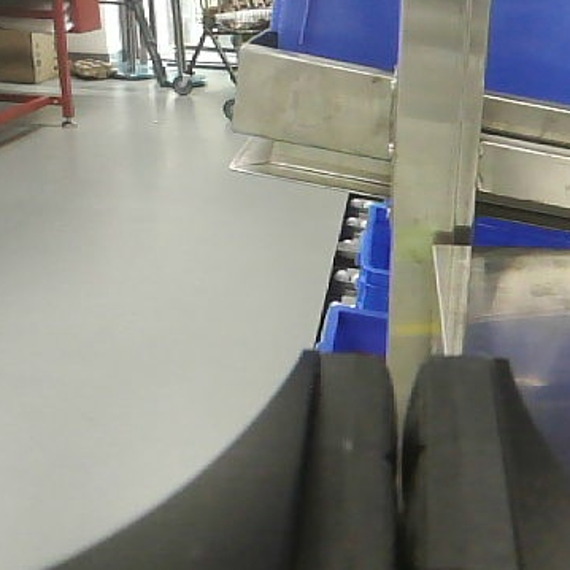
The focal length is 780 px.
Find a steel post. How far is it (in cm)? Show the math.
Pixel: (445, 99)
Edges: (392, 157), (476, 161)
Span in pixels = sqrt((476 - 392)^2 + (161 - 157)^2) = 84 px
Real span ≈ 6.1 cm
Depth = focal length * real span / span in pixels = 780 * 6.1 / 84 = 56.6 cm
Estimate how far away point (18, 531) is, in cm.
125.1
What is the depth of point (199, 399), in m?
1.623
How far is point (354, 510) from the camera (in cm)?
8.4
